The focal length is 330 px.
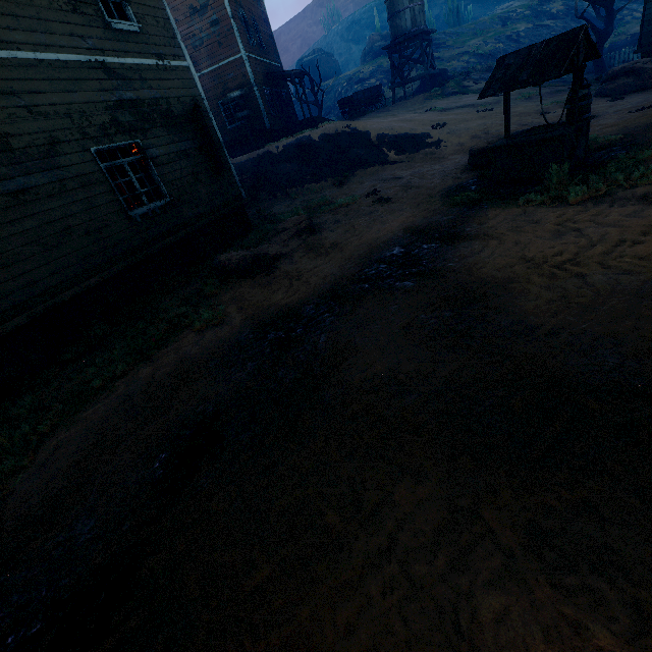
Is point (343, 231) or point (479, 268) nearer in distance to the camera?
point (479, 268)

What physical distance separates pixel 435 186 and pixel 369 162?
6.62 m

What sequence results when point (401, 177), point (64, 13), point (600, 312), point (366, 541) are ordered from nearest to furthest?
1. point (366, 541)
2. point (600, 312)
3. point (64, 13)
4. point (401, 177)

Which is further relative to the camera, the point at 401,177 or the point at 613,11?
the point at 613,11

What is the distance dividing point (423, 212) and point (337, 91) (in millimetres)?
41250

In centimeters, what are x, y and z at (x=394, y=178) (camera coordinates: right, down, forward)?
(252, -539, 1195)

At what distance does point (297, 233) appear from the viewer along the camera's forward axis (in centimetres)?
865

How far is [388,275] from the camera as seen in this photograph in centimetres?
516

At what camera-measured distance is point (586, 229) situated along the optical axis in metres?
4.43

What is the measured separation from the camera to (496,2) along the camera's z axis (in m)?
51.6

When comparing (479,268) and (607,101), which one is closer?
(479,268)

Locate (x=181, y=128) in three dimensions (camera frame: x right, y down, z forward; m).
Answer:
(-4.18, -5.71, 9.45)

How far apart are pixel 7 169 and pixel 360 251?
6.60 m

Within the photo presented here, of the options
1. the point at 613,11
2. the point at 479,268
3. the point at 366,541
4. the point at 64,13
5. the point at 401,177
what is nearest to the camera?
the point at 366,541

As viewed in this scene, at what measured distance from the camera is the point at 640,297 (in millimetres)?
3020

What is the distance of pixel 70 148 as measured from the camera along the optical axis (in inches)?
269

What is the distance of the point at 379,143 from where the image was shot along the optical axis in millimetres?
14859

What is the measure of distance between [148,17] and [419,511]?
1262cm

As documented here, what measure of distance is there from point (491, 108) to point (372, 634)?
1969 cm

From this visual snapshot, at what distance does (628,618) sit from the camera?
1.42 metres

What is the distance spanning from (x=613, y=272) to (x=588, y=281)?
286 millimetres

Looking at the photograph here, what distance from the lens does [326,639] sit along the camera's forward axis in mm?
1698

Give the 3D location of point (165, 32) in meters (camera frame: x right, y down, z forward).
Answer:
(-4.49, -8.23, 9.12)
